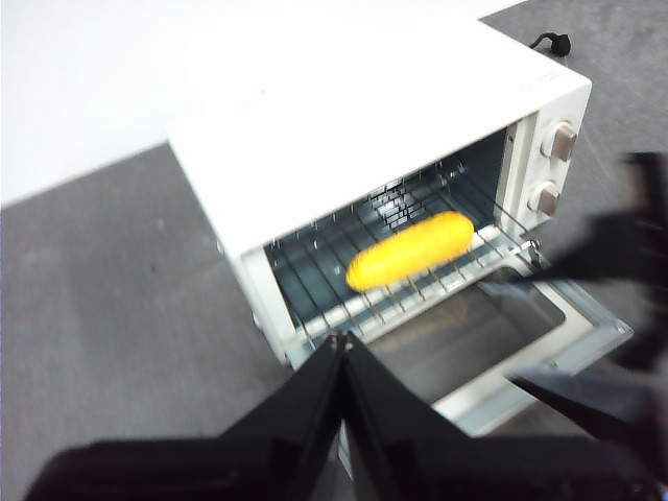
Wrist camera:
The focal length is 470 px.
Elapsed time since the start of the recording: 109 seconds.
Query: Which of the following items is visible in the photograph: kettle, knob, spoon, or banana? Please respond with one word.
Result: Knob
Query: Tell me how far into the scene pixel (46, 374) sits, measured from the camera.
Result: 0.537 m
Query: Depth check: which is nearer the camera, pixel (7, 420) or the oven near (314, 125)?
Result: The oven near (314, 125)
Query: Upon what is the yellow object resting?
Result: A metal wire rack
Query: How far off is the corn near (409, 252) from whoever took this picture?
Result: 0.448 m
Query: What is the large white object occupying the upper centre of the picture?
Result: A toaster oven
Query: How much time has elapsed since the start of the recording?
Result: 109 seconds
